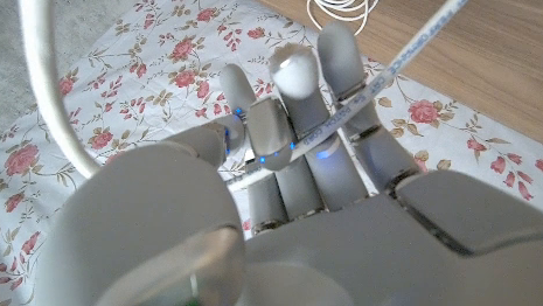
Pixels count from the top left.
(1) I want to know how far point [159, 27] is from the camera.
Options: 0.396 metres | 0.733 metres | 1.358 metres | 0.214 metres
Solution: 0.733 metres
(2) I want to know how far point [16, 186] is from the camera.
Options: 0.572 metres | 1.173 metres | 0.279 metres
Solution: 0.572 metres
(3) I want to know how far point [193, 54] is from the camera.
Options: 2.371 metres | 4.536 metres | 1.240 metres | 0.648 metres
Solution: 0.648 metres
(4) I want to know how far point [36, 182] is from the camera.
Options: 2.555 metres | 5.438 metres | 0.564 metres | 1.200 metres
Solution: 0.564 metres
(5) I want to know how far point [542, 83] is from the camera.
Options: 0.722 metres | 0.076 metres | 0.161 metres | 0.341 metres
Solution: 0.341 metres
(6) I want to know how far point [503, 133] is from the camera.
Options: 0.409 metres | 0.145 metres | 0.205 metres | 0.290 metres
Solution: 0.409 metres
